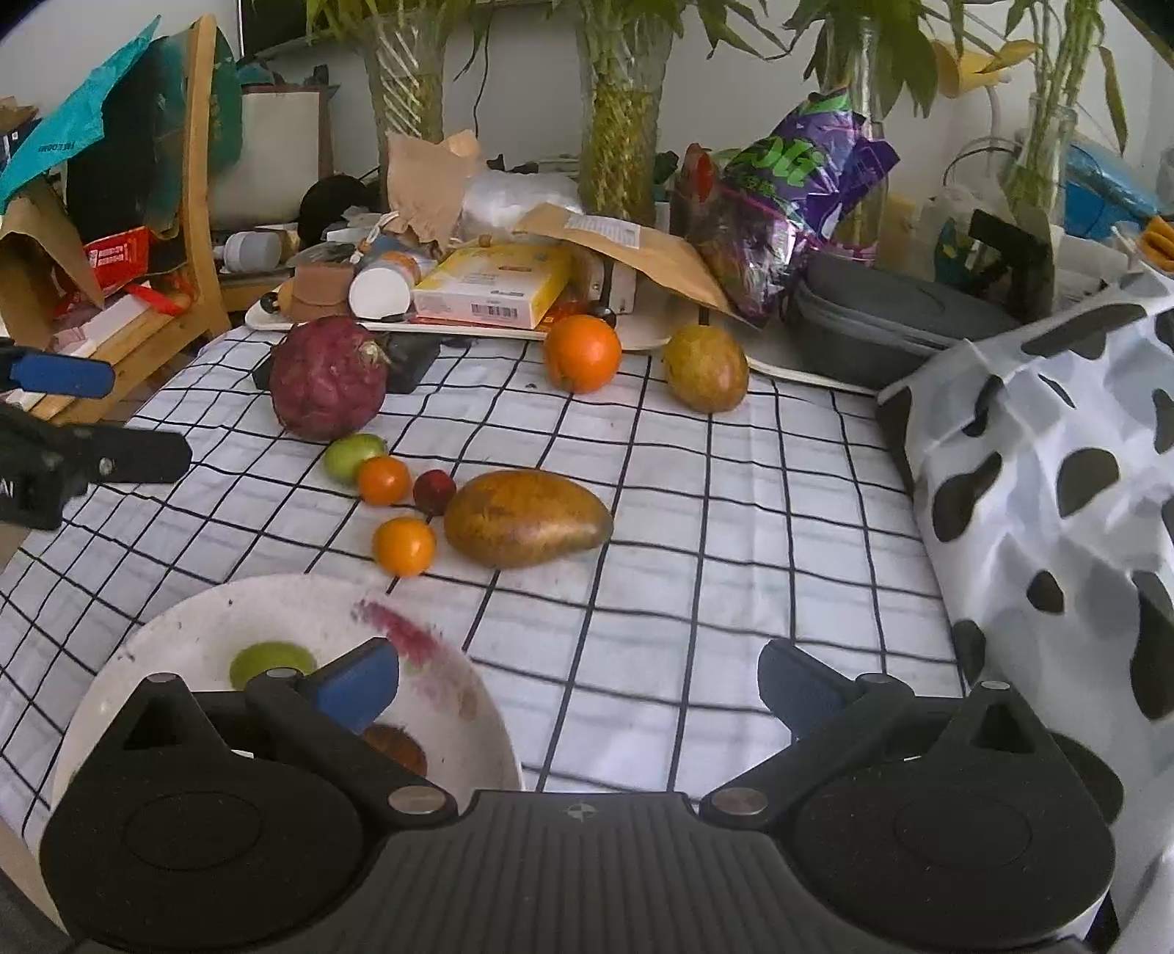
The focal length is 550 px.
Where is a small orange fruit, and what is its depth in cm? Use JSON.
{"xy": [404, 545], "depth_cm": 24.6}
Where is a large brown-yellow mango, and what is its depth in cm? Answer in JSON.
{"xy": [527, 518], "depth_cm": 24.1}
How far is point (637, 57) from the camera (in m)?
0.358
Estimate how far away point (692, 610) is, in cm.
24.4
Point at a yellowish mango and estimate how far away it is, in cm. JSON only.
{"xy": [706, 369], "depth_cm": 32.6}
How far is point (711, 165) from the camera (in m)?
0.670
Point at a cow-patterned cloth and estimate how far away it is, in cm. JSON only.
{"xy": [1043, 478], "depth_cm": 22.3}
